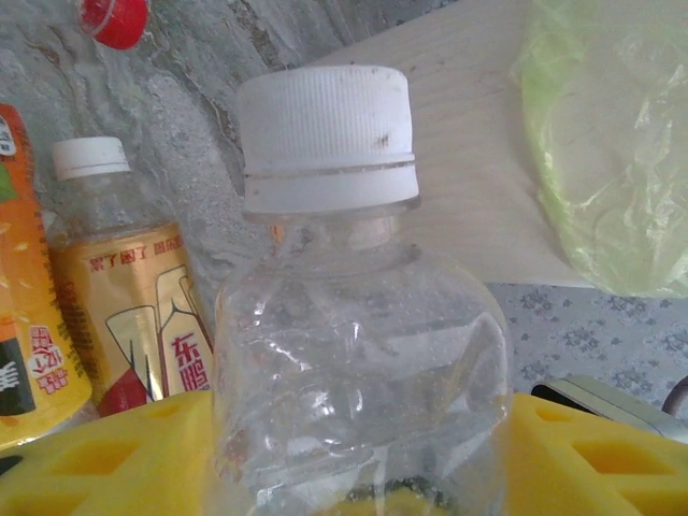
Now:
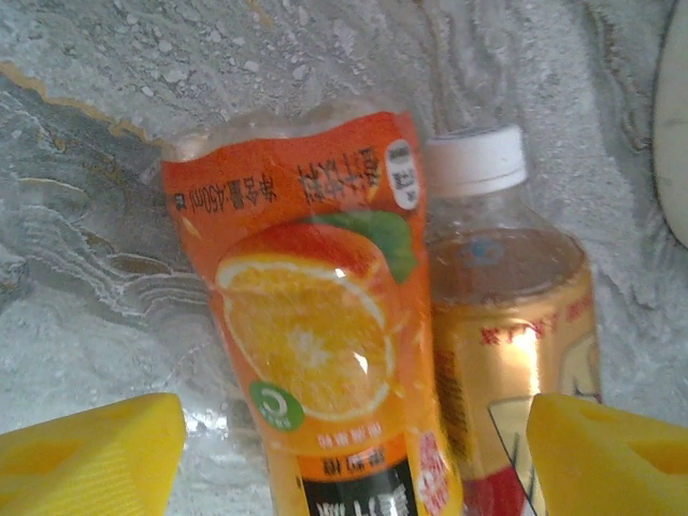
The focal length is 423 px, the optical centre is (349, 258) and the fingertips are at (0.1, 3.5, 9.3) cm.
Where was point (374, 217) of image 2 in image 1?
out of view
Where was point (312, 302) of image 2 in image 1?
out of view
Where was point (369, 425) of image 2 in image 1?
out of view
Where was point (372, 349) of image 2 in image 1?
out of view
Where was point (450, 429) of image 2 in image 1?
[82, 352]
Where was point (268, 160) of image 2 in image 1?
out of view
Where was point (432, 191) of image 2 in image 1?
[57, 176]
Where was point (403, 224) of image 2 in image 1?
[1, 164]
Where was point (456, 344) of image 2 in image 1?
[74, 275]
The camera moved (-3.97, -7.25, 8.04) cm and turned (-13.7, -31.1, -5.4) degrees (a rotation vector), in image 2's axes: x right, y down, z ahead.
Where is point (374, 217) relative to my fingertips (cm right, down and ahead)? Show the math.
In image 1: out of view, so can't triangulate
Estimated depth ≈ 8.8 cm
Right of the camera = (x - centre x) * depth / focal length = (374 - 349) * 8.8 / 423 = 0.5 cm
Down from the camera = (y - centre y) * depth / focal length = (217 - 258) * 8.8 / 423 = -0.9 cm
From the fingertips = (right, down, depth) - fingertips = (0.5, -0.9, 8.8) - (0.1, 3.5, 9.3) = (0.4, -4.4, -0.5) cm
Would the fingertips close on that exact spot? no
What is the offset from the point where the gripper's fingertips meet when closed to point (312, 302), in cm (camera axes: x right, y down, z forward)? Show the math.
In image 1: out of view, so can't triangulate
Estimated depth ≈ 8.9 cm
Right of the camera = (x - centre x) * depth / focal length = (312 - 349) * 8.9 / 423 = -0.8 cm
Down from the camera = (y - centre y) * depth / focal length = (302 - 258) * 8.9 / 423 = 0.9 cm
From the fingertips = (right, down, depth) - fingertips = (-0.8, 0.9, 8.9) - (0.1, 3.5, 9.3) = (-0.9, -2.6, -0.4) cm
Would the fingertips close on that exact spot? no
